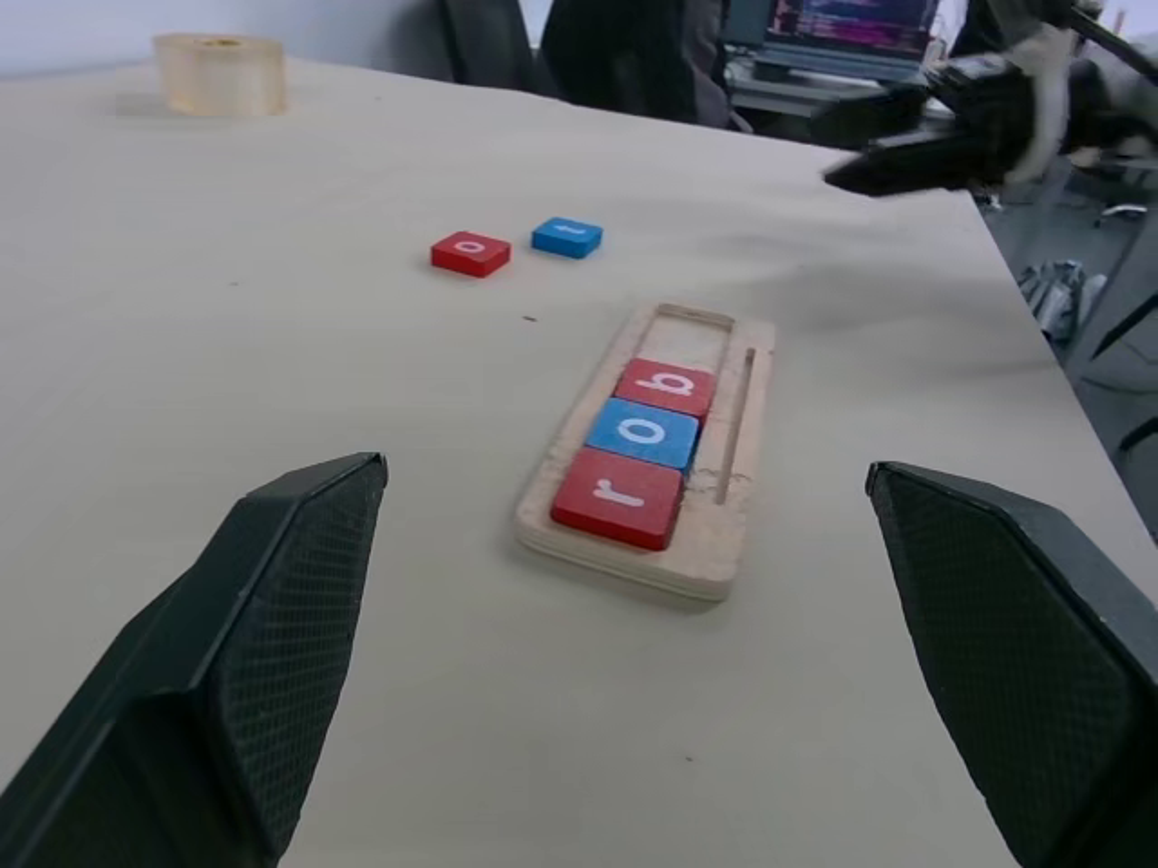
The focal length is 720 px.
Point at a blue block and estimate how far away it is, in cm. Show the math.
Pixel: (628, 429)
Opposite edges: (596, 420), (694, 445)
Apparent size = √((694 - 596)² + (445 - 420)²) = 101 px
True size ≈ 3.3 cm
Depth = focal length · true size / apparent size = 720 · 3.3 / 101 = 23.5 cm
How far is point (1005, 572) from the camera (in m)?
0.072
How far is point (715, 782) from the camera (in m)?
0.150
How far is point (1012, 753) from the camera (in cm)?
7.0
